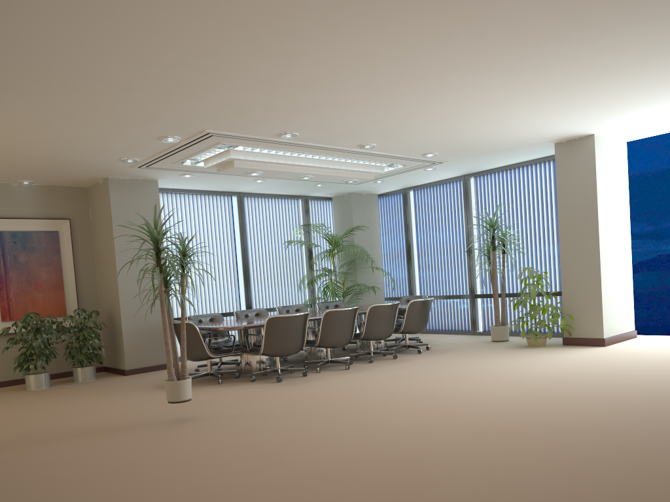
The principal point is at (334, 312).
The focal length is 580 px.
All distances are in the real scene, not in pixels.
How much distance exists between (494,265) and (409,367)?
2.97 meters

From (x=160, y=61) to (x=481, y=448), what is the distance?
3795mm

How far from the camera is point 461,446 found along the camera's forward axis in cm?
408

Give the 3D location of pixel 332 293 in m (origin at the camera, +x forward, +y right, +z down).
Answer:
(11.95, -0.06, -0.40)

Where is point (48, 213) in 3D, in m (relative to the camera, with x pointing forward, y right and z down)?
(9.04, -4.49, -1.55)

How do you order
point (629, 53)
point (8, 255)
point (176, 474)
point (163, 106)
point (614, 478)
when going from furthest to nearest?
point (8, 255) → point (163, 106) → point (629, 53) → point (176, 474) → point (614, 478)

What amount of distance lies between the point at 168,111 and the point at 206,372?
3431 mm

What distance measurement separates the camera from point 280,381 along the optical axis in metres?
7.29

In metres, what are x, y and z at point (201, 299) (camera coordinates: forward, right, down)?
(10.63, -2.46, -0.24)

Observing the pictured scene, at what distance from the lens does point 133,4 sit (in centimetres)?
360

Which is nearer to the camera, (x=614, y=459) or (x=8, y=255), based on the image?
(x=614, y=459)

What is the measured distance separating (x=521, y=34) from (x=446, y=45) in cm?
57

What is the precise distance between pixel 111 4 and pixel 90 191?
6301 millimetres

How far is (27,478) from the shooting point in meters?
4.06

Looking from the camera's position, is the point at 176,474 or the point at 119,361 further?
the point at 119,361

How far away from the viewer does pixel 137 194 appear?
9.03 meters

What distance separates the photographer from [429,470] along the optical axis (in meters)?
3.61

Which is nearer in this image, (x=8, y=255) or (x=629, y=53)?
(x=629, y=53)

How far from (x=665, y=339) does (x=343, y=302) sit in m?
5.27

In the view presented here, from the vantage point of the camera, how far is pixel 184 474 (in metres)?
3.88

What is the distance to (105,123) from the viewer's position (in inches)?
238

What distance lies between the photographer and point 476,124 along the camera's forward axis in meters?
7.18

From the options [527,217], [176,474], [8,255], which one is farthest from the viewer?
[527,217]
